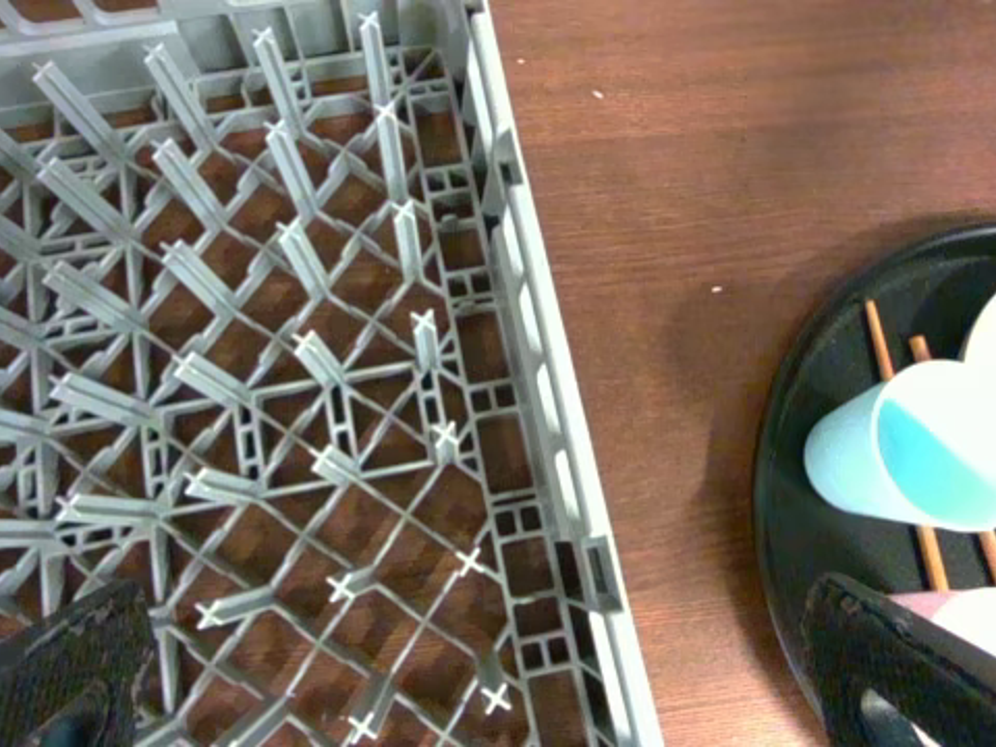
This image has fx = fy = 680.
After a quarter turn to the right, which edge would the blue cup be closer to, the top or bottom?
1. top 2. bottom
2.
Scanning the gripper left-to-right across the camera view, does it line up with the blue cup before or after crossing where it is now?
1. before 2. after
2.
